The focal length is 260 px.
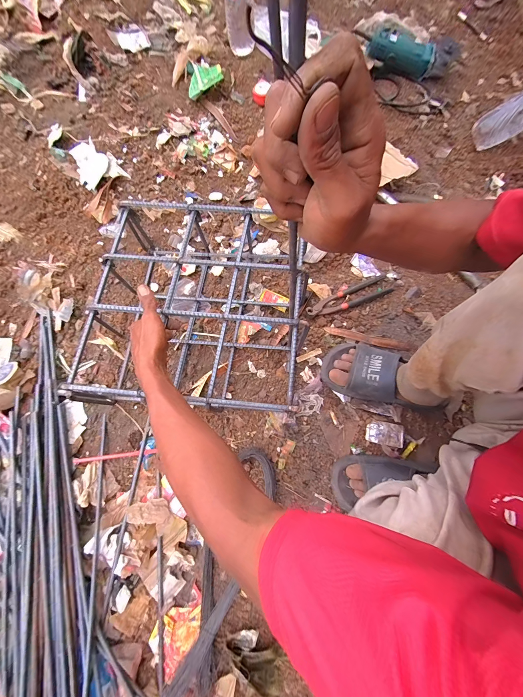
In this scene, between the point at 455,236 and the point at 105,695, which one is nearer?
the point at 455,236

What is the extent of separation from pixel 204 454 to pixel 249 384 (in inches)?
12.74

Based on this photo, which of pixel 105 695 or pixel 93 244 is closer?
pixel 105 695

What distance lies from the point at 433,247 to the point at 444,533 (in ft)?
0.87

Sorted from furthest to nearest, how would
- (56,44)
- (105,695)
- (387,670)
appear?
(56,44) > (105,695) > (387,670)

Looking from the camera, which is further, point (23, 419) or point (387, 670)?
point (23, 419)

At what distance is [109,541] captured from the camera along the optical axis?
496 mm

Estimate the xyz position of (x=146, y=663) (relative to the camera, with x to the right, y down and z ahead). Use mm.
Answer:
(-210, 576, 473)

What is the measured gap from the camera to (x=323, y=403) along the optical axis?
57.3cm

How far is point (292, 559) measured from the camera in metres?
0.18

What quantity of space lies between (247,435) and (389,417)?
1.013ft

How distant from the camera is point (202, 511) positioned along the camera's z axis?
23.3 cm

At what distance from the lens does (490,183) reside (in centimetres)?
73.9

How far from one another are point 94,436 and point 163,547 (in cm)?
26.8

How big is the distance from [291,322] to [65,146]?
2.691 feet

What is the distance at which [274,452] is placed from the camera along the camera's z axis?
0.55 meters

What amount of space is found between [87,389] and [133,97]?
3.110 feet

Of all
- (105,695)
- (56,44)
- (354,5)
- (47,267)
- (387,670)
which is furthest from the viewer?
(354,5)

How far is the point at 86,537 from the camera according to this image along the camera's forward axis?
51.5 centimetres

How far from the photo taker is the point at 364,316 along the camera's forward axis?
2.063 ft

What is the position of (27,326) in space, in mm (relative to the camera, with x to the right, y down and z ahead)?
(-547, -52, 607)

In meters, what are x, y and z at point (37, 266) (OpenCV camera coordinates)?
(-0.537, -0.196, 0.622)

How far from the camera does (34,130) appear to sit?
742 mm
